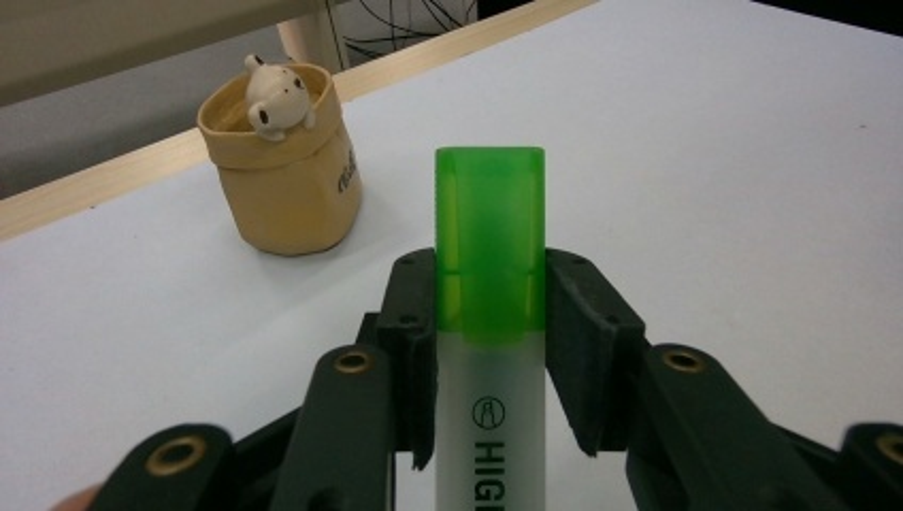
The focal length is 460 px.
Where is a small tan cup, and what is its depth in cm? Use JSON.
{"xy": [290, 179], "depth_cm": 22.7}
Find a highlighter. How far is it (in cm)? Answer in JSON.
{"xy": [490, 177], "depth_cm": 8.9}
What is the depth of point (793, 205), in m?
0.287
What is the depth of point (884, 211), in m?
0.278
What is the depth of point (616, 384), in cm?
7.4
